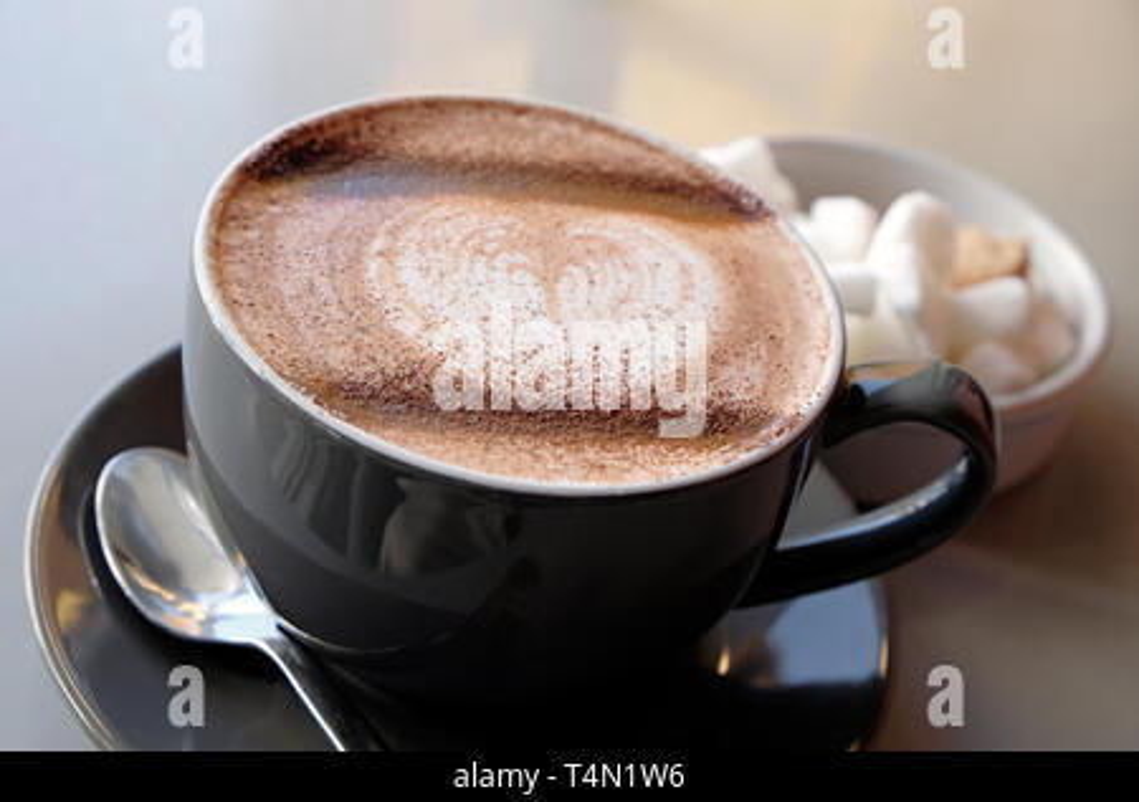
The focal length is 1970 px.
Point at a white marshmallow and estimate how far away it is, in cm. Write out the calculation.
Pixel: (912, 292)
Edge pixels: (884, 244), (945, 352)
Span in pixels = √((945 − 884)² + (352 − 244)²) = 124 px
Real span ≈ 2.5 cm
Depth = focal length × real span / span in pixels = 1970 × 2.5 / 124 = 39.7 cm
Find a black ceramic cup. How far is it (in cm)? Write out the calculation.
Pixel: (525, 540)
Edge pixels: (213, 517), (958, 524)
Span in pixels = √((958 − 213)² + (524 − 517)²) = 745 px
Real span ≈ 11.4 cm
Depth = focal length × real span / span in pixels = 1970 × 11.4 / 745 = 30.1 cm
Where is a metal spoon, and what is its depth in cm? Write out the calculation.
Pixel: (201, 578)
Edge pixels: (102, 471), (358, 747)
Span in pixels = √((358 − 102)² + (747 − 471)²) = 376 px
Real span ≈ 6.5 cm
Depth = focal length × real span / span in pixels = 1970 × 6.5 / 376 = 34.1 cm
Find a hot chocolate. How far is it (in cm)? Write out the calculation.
Pixel: (520, 292)
Edge pixels: (211, 221), (823, 357)
Span in pixels = √((823 − 211)² + (357 − 221)²) = 627 px
Real span ≈ 10.3 cm
Depth = focal length × real span / span in pixels = 1970 × 10.3 / 627 = 32.4 cm
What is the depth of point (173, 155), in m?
0.464
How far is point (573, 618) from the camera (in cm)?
30.2
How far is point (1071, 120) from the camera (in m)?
0.551
